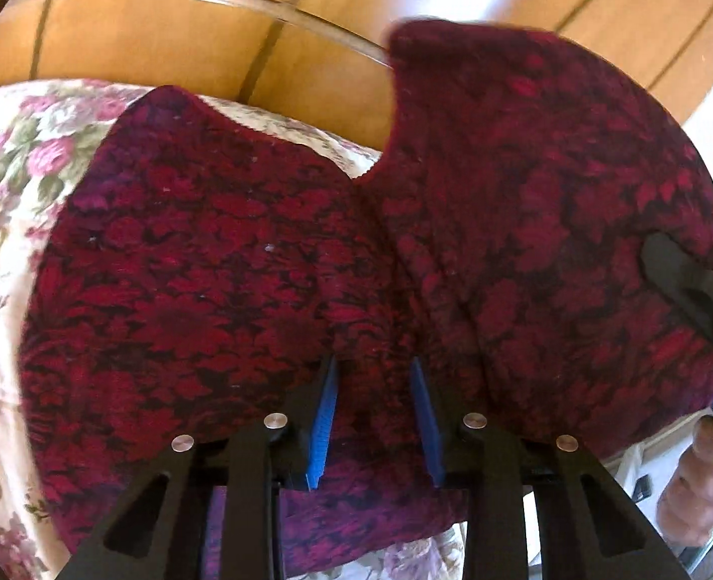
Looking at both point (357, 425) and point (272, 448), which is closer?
point (272, 448)

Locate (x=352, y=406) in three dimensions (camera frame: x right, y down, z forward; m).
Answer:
(-0.002, 0.049, 0.125)

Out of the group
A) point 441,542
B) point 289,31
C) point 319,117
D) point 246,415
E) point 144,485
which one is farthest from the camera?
point 319,117

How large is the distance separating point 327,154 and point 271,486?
1.138ft

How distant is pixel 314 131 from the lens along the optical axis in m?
0.37

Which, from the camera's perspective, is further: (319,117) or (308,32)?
(319,117)

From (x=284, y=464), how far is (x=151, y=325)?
0.236 ft

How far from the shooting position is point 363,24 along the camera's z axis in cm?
31.8

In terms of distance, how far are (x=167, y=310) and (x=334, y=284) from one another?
0.07 meters

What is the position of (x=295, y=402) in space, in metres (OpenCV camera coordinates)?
(-0.019, 0.034, 0.088)

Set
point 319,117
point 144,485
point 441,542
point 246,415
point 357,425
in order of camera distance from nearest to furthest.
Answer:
point 144,485
point 246,415
point 357,425
point 441,542
point 319,117

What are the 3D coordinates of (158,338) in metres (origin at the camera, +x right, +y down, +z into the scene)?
(-0.072, 0.018, 0.095)

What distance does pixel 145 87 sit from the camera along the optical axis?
266 mm

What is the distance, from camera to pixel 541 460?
6.2cm

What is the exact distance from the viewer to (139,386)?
8.3cm

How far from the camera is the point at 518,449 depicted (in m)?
0.06

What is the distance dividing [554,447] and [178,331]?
0.13 m

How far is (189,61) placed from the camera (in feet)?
0.97

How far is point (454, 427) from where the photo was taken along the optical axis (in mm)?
77

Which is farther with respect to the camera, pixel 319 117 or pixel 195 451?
pixel 319 117

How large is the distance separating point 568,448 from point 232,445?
8.7 cm

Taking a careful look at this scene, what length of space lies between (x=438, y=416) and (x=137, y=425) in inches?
4.06

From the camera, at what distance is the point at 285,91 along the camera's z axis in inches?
15.17
